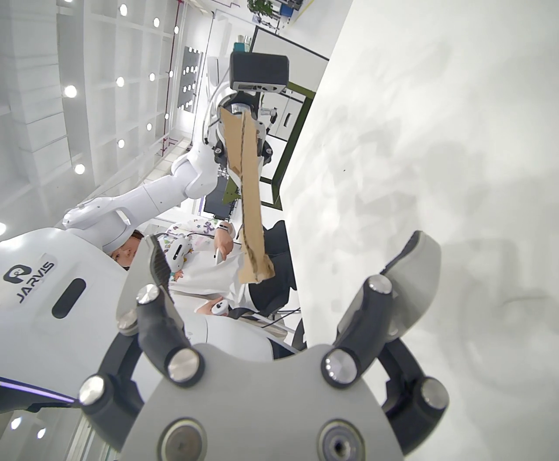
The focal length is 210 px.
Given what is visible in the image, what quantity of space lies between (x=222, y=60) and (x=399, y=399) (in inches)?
17.64

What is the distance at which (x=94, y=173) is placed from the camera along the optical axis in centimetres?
434.7

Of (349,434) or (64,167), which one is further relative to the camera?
(64,167)

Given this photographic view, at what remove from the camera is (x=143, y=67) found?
466.0 cm

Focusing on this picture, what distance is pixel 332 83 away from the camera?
49.2 cm

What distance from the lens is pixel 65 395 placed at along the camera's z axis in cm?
27.0

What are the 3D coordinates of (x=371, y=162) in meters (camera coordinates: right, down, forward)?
(0.141, -0.082, 0.304)

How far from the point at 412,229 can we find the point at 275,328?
107.3 cm

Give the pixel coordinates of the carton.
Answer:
[248, 196]

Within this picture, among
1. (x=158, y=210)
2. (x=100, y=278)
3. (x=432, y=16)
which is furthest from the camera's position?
(x=158, y=210)

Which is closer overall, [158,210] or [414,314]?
[414,314]

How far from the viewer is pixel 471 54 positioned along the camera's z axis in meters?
0.180

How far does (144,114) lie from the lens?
5251mm

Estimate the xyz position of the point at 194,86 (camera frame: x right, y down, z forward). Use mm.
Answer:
(-2234, -3578, 5579)

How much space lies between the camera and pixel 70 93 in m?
3.568

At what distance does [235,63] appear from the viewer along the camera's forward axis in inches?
8.58

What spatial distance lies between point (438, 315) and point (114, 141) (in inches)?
244.98

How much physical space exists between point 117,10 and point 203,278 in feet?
18.273
